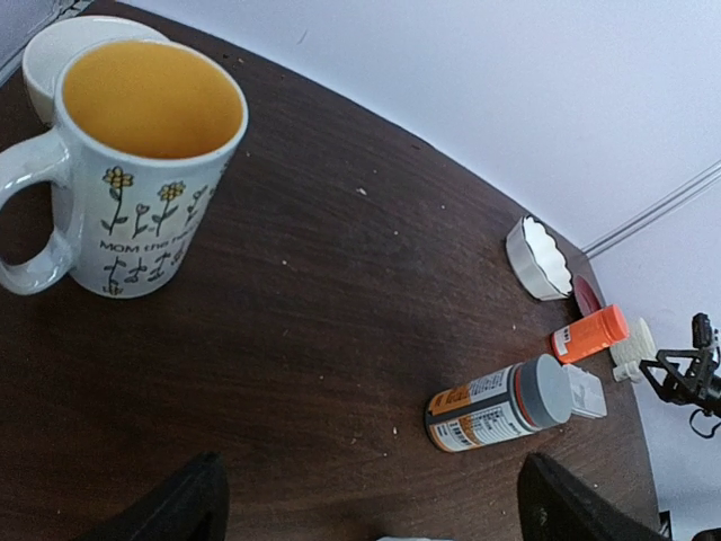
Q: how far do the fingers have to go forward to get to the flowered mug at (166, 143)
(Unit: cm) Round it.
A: 13
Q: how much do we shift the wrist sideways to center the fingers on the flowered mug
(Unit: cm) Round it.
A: left 11
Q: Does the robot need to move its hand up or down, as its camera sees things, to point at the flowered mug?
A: up
